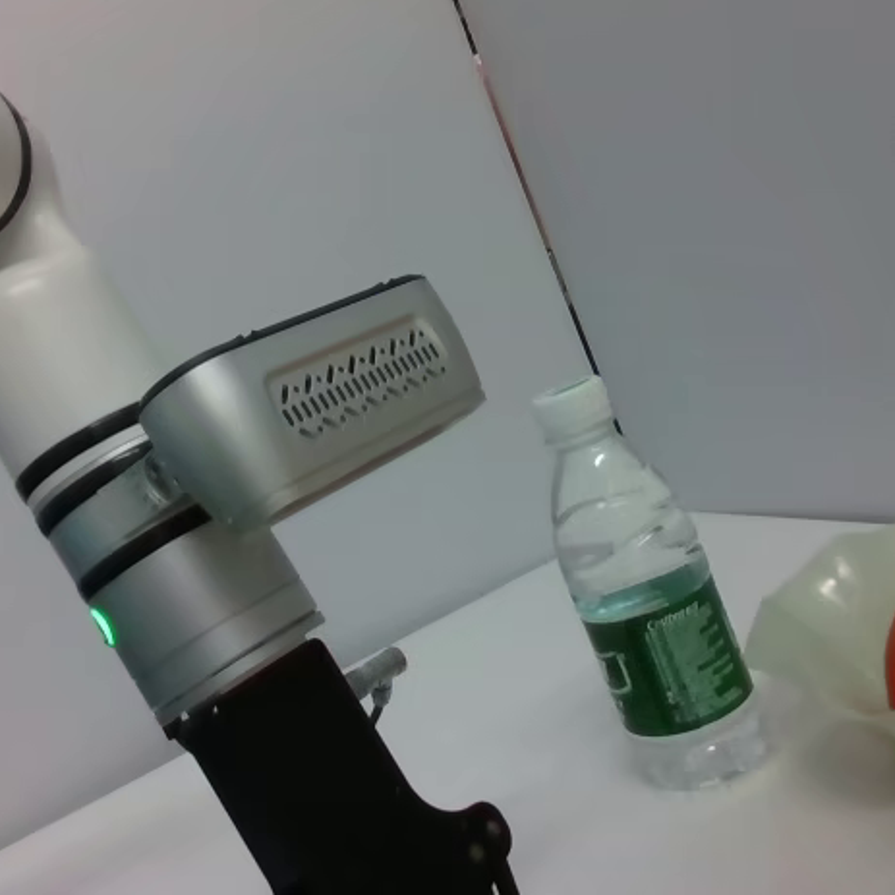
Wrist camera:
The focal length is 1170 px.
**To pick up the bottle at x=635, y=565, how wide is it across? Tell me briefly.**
Just about 59 mm.

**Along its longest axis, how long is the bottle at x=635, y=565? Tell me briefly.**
181 mm end to end.

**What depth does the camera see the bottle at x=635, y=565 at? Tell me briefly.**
487 mm from the camera.

